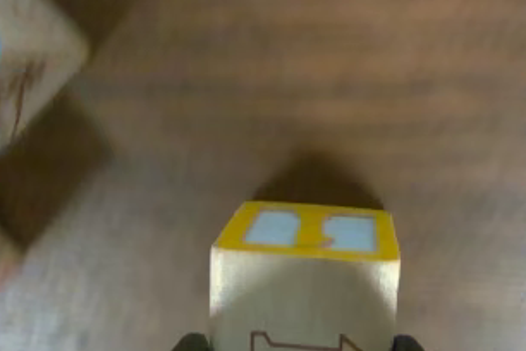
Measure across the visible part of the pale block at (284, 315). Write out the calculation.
Real size ≈ 2.9 cm
Edge pixels: (212, 310), (394, 324)
Size in pixels = √((394 − 212)² + (324 − 310)²) = 183 px
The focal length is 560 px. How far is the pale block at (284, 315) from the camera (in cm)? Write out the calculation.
Distance = focal length × real size / size in pixels = 560 × 2.9 / 183 = 8.9 cm
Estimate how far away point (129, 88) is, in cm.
11.6
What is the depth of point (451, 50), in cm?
10.8
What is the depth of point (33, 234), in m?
0.124
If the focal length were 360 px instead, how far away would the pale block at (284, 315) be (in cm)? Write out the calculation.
Distance = focal length × real size / size in pixels = 360 × 2.9 / 183 = 5.7 cm
